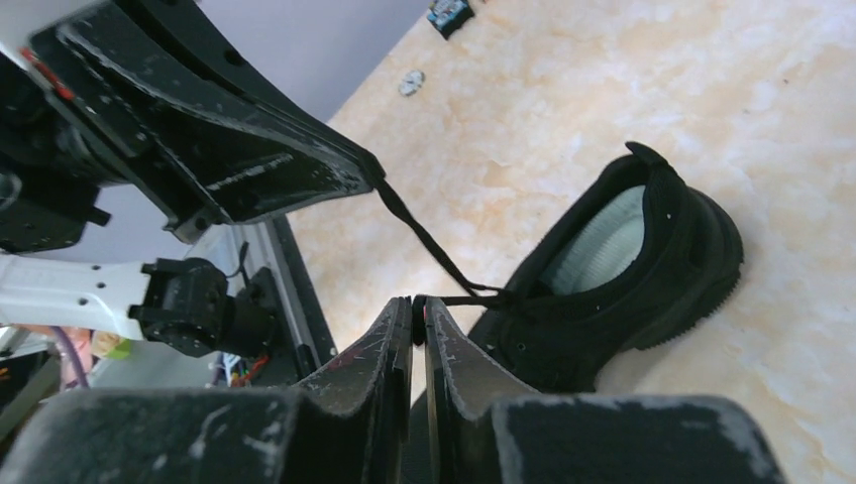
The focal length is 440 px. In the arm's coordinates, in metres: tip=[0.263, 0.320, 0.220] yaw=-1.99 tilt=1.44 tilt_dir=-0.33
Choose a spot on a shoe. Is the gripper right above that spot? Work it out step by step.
Shoe: at (625, 272)
Spot straight below the gripper: (590, 406)
Offset right in the image ≈ 0.054 m
Offset up in the image ≈ 0.047 m
Image right, in the arm's axes = (cos(yaw), sin(yaw)) = (cos(-1.99), sin(-1.99)) = (-0.407, -0.913)
Image up, in the arm's axes = (-sin(yaw), cos(yaw)) = (0.913, -0.407)
Move = offset right × image right + offset up × image up = 0.054 × (-0.407, -0.913) + 0.047 × (0.913, -0.407) = (0.021, -0.068) m
New position = tip + move = (0.263, 0.320) + (0.021, -0.068) = (0.284, 0.252) m
Length of the move = √(0.021² + (-0.068)²) = 0.071 m
Lined up (within 0.02 m)? 0.071 ≥ 0.02, so no
